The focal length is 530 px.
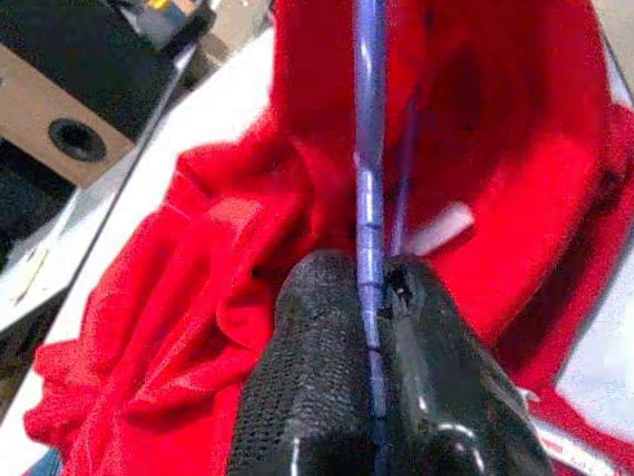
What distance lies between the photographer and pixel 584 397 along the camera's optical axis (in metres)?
0.197

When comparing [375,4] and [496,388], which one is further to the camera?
[375,4]

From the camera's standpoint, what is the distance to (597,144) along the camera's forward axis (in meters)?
0.182

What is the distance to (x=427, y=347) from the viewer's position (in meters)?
0.064

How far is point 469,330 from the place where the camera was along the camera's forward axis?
7.1 centimetres

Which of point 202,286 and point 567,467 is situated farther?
point 202,286

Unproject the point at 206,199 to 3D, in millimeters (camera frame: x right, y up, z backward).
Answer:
(-45, 15, -213)

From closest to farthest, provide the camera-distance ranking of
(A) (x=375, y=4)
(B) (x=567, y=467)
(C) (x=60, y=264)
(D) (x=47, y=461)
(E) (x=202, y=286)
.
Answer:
(A) (x=375, y=4) < (B) (x=567, y=467) < (E) (x=202, y=286) < (D) (x=47, y=461) < (C) (x=60, y=264)

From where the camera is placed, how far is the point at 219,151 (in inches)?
7.84

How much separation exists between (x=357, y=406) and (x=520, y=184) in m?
0.158

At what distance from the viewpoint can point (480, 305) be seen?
0.595 feet

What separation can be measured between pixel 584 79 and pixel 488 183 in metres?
0.049

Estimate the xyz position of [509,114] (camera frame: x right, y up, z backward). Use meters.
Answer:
(0.072, 0.046, -0.197)

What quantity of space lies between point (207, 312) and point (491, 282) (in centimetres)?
10.1

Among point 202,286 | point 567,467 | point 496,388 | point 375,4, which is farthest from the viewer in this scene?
point 202,286

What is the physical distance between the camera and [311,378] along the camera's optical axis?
0.061 metres

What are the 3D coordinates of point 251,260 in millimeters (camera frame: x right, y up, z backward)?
(-22, -8, -176)

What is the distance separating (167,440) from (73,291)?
0.634 m

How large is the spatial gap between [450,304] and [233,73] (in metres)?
0.813

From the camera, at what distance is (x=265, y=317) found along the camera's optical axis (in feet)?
0.599

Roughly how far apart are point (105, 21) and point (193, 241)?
3.285ft

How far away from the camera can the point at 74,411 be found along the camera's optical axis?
0.936 feet

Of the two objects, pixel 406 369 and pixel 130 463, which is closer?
pixel 406 369
